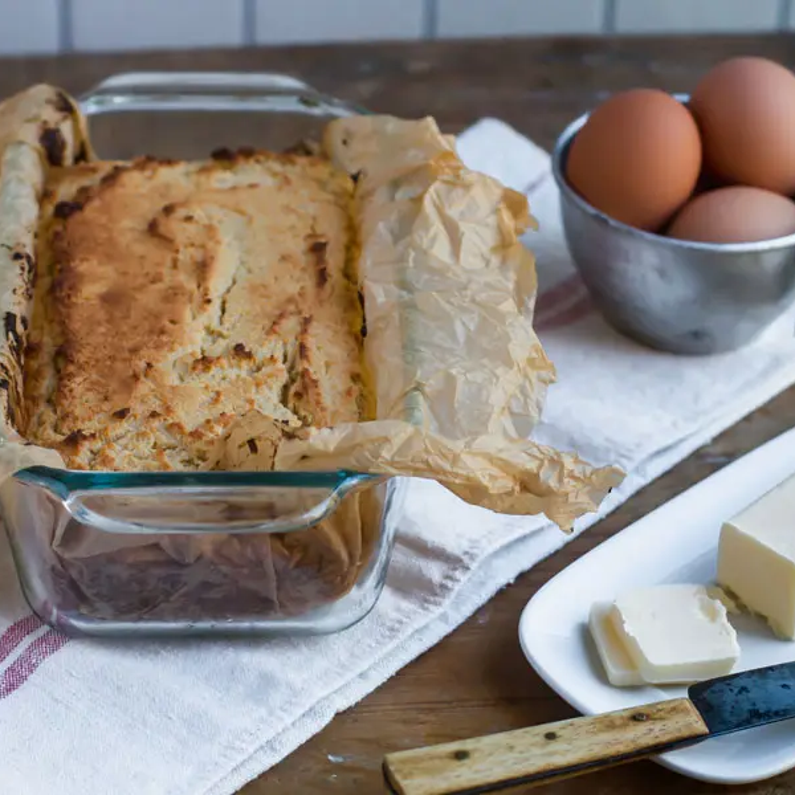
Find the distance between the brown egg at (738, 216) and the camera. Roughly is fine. 79 cm
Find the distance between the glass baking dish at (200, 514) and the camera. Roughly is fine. 66 cm
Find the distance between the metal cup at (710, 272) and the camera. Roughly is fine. 80 cm
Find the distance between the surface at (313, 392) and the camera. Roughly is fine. 72 cm
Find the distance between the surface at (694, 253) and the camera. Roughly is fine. 79 cm
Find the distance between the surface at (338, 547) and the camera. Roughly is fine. 69 cm
